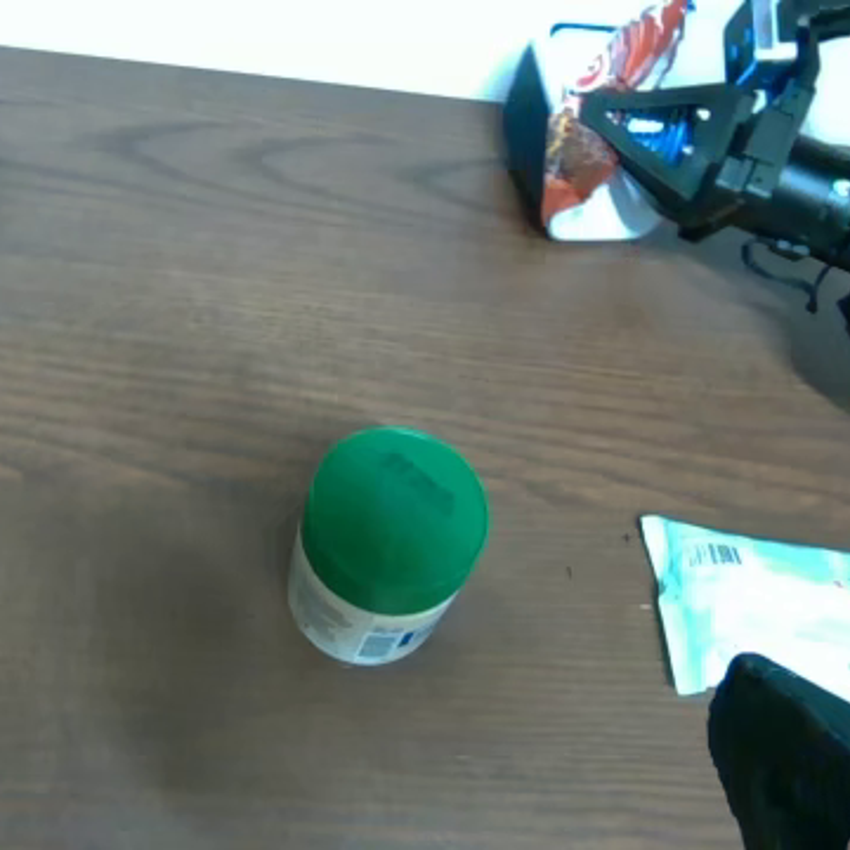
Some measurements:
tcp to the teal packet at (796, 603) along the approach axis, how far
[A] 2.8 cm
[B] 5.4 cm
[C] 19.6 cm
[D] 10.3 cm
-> [C]
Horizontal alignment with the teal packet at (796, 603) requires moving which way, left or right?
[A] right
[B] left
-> [A]
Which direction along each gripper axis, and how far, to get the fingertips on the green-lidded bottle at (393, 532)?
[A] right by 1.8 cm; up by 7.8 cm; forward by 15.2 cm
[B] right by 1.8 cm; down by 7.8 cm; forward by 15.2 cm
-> [B]
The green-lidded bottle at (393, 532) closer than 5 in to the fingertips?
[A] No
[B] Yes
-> [A]
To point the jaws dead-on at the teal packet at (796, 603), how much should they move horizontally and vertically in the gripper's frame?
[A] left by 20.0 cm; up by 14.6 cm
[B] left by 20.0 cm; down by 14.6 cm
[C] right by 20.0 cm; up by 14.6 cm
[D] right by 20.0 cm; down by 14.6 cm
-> [D]
